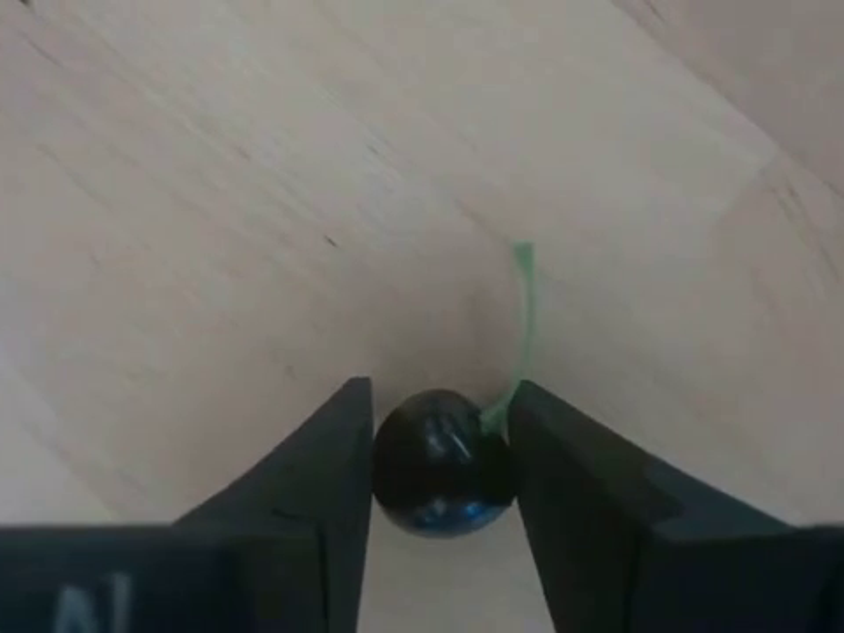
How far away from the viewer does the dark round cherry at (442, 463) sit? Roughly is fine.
9 cm.
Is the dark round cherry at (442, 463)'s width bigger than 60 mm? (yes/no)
No.
